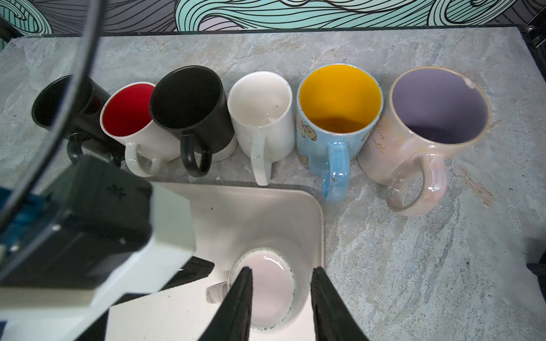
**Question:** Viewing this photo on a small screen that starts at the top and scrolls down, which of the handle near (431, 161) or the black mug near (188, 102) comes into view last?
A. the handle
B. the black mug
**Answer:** A

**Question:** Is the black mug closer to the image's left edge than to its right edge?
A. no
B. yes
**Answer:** B

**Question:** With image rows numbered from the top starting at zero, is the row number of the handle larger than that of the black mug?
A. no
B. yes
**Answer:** B

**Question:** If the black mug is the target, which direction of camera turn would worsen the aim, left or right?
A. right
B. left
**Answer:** A

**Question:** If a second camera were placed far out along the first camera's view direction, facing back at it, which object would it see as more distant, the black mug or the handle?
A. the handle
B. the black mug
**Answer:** A

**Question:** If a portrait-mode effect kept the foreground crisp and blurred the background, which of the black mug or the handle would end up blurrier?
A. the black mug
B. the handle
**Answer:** A

